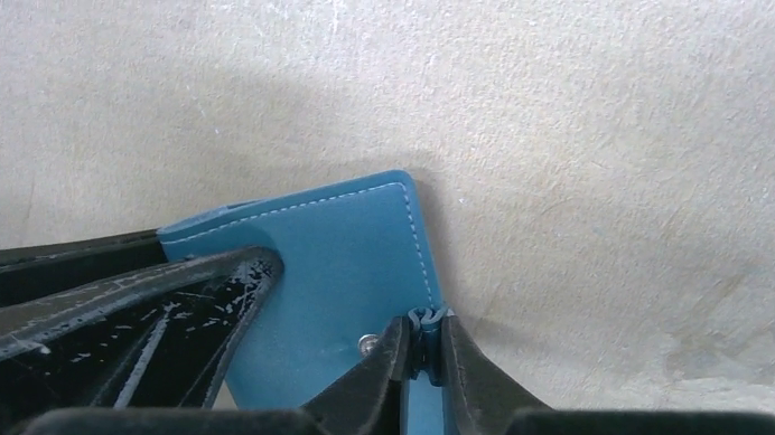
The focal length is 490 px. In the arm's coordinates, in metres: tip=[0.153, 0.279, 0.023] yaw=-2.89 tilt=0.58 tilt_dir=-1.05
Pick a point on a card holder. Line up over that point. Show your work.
Card holder: at (327, 256)
Going straight down, the gripper lands at: (434, 305)
Error right in the picture ≈ -0.030 m
Error up in the picture ≈ 0.021 m
Picture right, in the arm's axes = (cos(yaw), sin(yaw)) = (cos(-2.89), sin(-2.89)) = (-0.969, -0.249)
Picture up, in the arm's axes = (-sin(yaw), cos(yaw)) = (0.249, -0.969)
Move = error right × picture right + error up × picture up = -0.030 × (-0.969, -0.249) + 0.021 × (0.249, -0.969) = (0.034, -0.013) m
Goal = tip + move = (0.153, 0.279) + (0.034, -0.013) = (0.187, 0.266) m
Length of the move = √(0.034² + (-0.013)²) = 0.036 m
Lined up before moving (within 0.02 m)? 0.036 ≥ 0.02, so no
